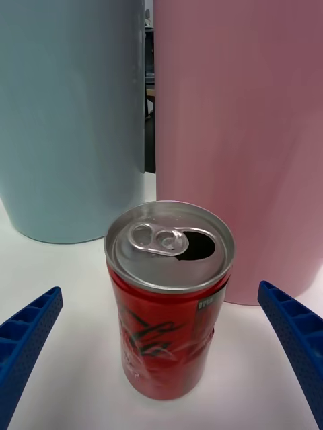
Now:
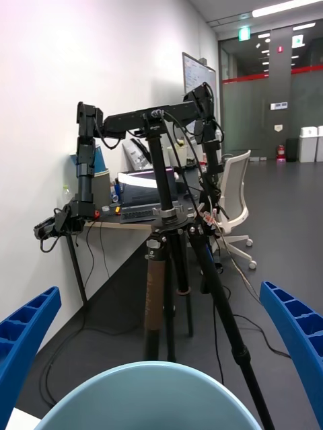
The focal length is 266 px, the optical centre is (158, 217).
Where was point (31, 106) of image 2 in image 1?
out of view
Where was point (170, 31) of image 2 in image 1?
out of view
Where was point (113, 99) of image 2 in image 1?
out of view
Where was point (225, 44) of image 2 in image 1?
out of view
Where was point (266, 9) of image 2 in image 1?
out of view
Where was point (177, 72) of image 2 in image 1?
out of view
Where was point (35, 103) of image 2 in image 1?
out of view
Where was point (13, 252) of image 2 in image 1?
out of view
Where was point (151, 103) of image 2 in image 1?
out of view
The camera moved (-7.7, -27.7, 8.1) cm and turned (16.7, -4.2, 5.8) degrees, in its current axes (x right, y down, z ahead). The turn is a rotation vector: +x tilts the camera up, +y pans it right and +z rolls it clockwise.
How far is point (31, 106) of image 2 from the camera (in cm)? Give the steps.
Same point in image 1: out of view, so can't triangulate
Depth by eye: about 138.9 cm
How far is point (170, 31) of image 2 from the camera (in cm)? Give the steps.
Same point in image 1: out of view, so can't triangulate
Depth by eye: about 314.8 cm
